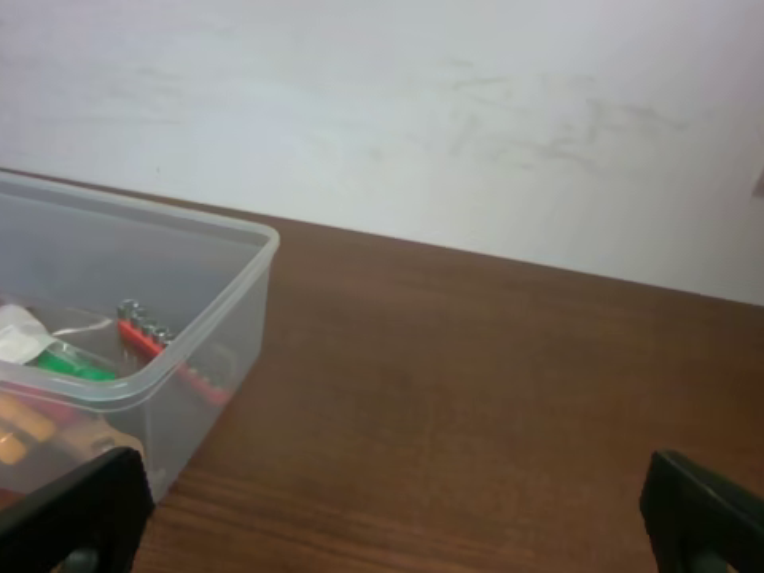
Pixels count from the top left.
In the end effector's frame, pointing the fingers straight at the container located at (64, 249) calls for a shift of 0.253m left and 0.068m down.
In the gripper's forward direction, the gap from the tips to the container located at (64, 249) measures 0.297m.
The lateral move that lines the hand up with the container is 0.253m left.
